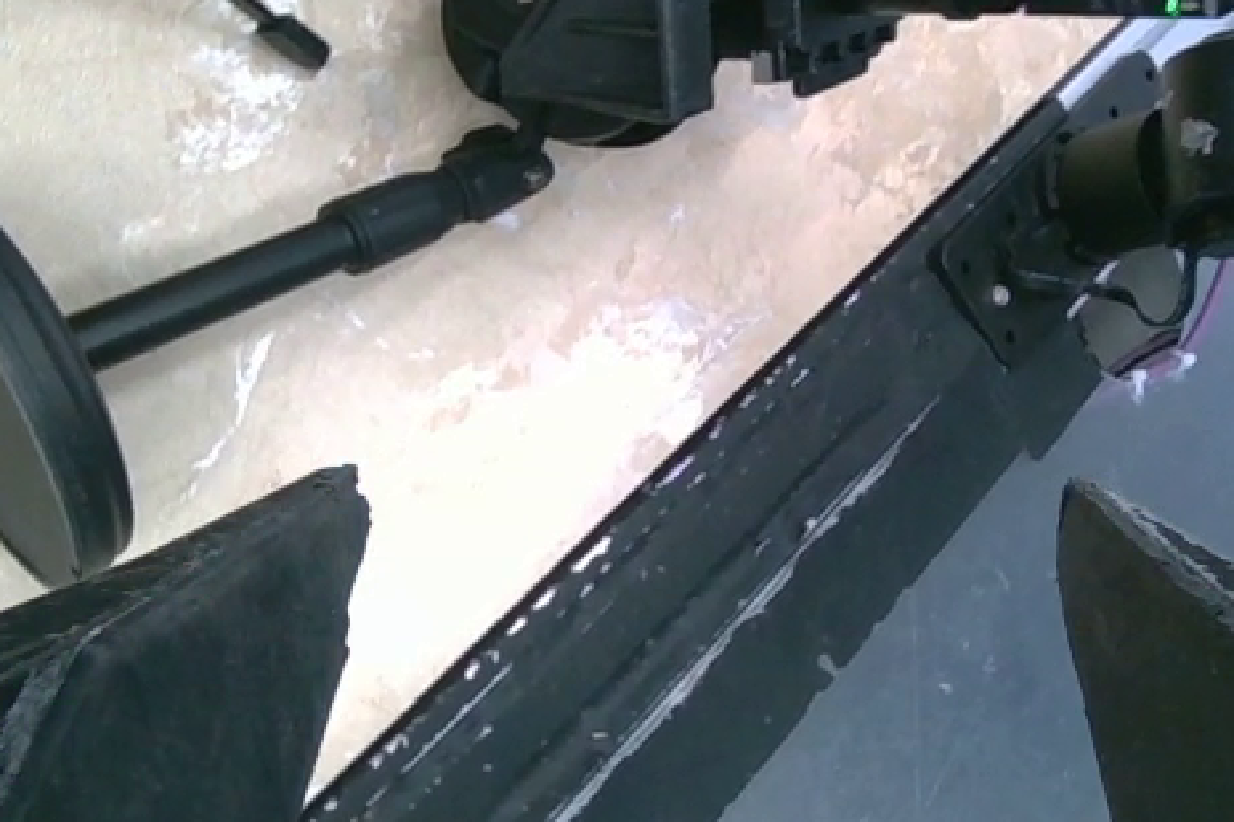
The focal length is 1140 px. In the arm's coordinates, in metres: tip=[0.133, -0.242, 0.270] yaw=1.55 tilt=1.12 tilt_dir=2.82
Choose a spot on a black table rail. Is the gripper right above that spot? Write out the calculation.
Black table rail: pixel (691, 568)
Going straight down, the gripper lands at: (310, 513)
Offset right in the image ≈ 0.139 m
Offset up in the image ≈ -0.018 m
Image right, in the arm's axes = (cos(yaw), sin(yaw)) = (cos(1.55), sin(1.55)) = (0.021, 1.000)
Image up, in the arm's axes = (-sin(yaw), cos(yaw)) = (-1.000, 0.021)
Move = offset right × image right + offset up × image up = 0.139 × (0.021, 1.000) + (-0.018) × (-1.000, 0.021) = (0.021, 0.139) m
New position = tip + move = (0.133, -0.242) + (0.021, 0.139) = (0.154, -0.103) m
Length of the move = √(0.021² + 0.139²) = 0.141 m
Lined up (within 0.02 m)? 0.141 ≥ 0.02, so no
